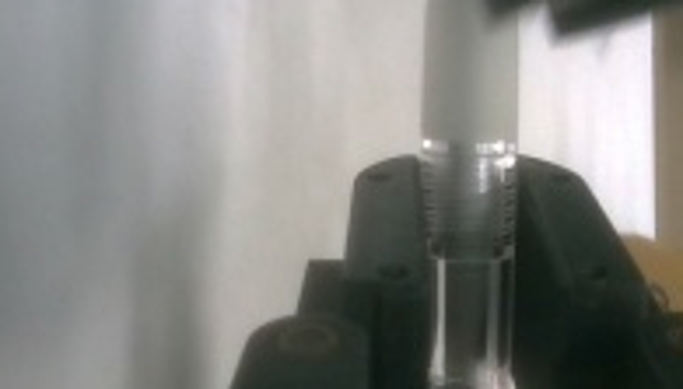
Does the camera see point (x=243, y=338) from a shorter distance than point (x=103, y=205)?
nope
Does the camera see point (x=40, y=169) from a shorter distance than point (x=530, y=68)?
yep
Does the camera see point (x=464, y=33) from a shorter distance than point (x=113, y=362)?
yep
Calculate the distance from point (x=530, y=68) to point (x=145, y=138).
18.0 cm
What distance is point (x=145, y=138) from the camera at?
10.8 cm
Between point (x=103, y=205) and point (x=464, y=33), what's the distance?
5.3 cm
